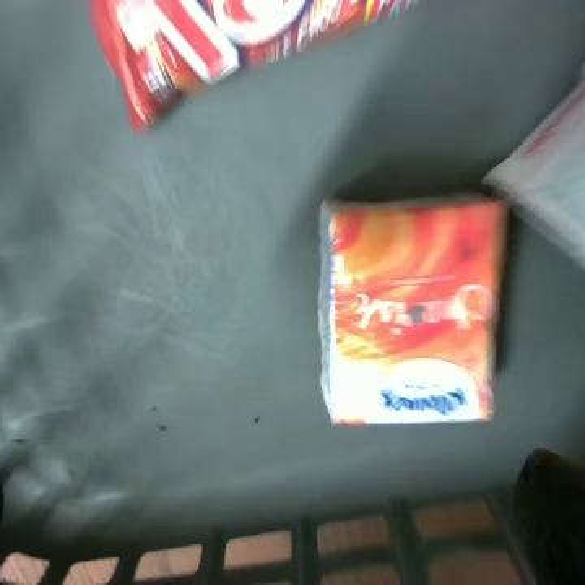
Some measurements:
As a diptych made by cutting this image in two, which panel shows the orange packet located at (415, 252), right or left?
right

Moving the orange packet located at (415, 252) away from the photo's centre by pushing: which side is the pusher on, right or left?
left

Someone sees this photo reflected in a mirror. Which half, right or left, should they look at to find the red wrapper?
right

